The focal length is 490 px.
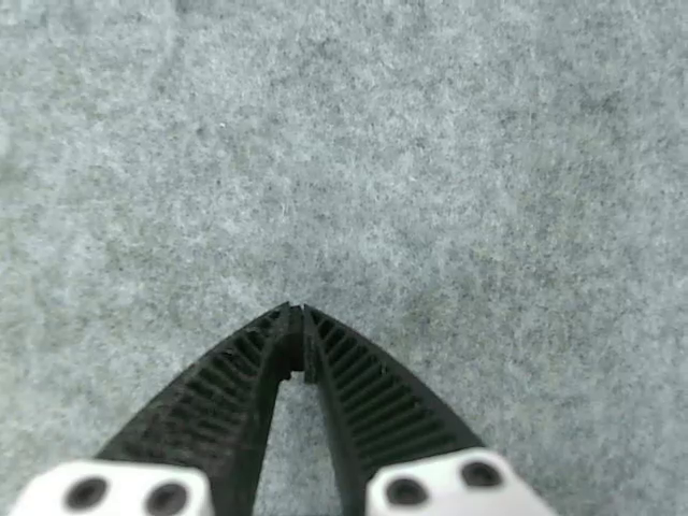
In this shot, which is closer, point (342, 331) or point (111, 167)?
point (342, 331)

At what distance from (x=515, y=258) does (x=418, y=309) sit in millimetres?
32

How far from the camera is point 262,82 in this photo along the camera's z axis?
0.459 feet

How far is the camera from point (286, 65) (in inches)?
5.53

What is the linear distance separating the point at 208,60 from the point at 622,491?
0.170m

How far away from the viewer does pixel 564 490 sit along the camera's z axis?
13.8 cm

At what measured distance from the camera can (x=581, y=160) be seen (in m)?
0.144

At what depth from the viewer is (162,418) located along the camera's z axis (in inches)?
3.40

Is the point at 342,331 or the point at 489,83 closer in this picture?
the point at 342,331

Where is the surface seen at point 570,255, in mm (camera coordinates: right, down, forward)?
(67, 1, 142)

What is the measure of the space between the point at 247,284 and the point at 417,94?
73 mm

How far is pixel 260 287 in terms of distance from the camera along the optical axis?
0.450ft

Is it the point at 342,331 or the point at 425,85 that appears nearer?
the point at 342,331

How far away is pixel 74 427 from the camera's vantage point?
5.25 inches

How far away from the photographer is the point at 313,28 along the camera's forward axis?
14.1 cm

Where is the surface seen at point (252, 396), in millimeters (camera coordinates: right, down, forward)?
(-16, 28, 94)

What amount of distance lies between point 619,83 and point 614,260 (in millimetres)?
53

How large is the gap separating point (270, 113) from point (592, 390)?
4.78 inches

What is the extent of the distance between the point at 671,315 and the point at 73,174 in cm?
17.5

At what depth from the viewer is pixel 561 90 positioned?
0.474 feet

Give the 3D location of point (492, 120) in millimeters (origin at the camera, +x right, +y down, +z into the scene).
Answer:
(45, -38, 143)
